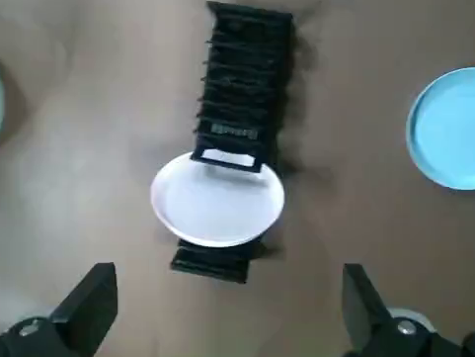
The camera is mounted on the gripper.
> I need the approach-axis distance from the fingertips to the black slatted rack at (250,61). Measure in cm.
About 42.6 cm
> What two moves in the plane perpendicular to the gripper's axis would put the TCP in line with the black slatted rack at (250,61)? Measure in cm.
Right by 0.3 cm, then up by 11.1 cm
